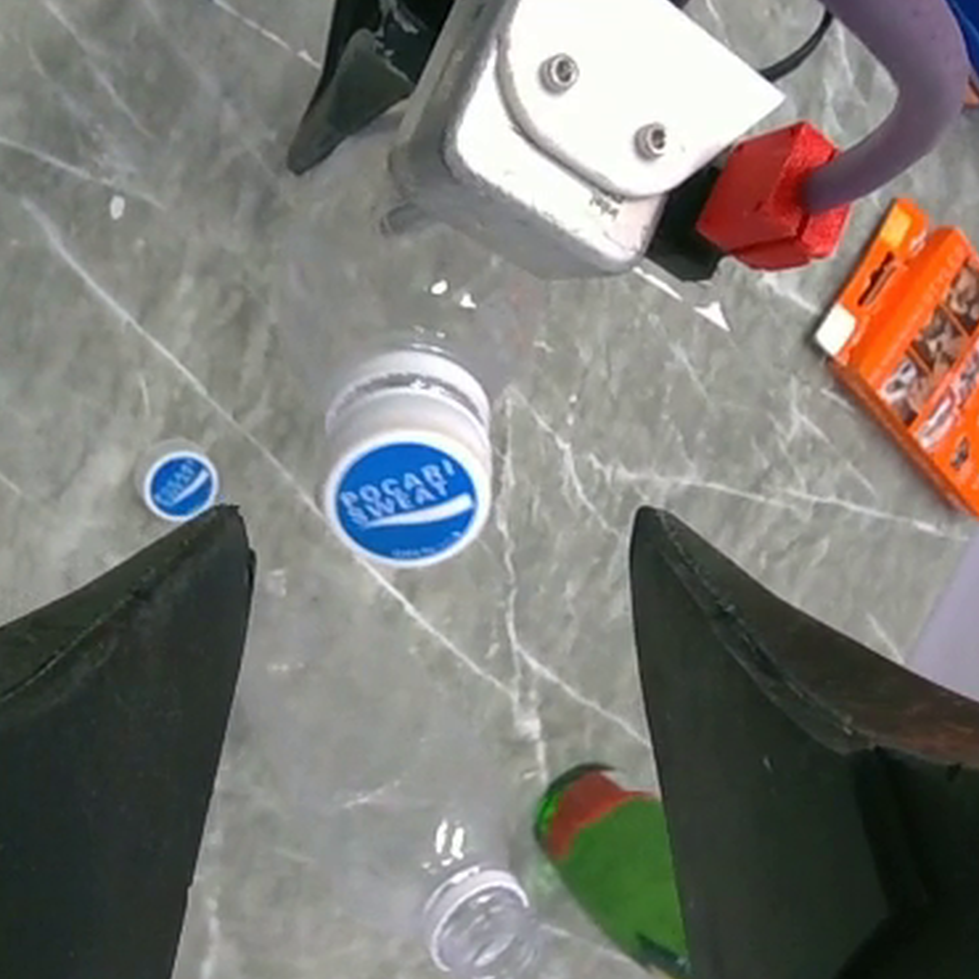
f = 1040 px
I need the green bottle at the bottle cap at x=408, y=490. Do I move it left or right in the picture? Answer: Left.
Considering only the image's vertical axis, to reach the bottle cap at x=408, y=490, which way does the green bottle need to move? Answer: Up.
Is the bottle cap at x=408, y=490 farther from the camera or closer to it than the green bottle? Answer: Closer.
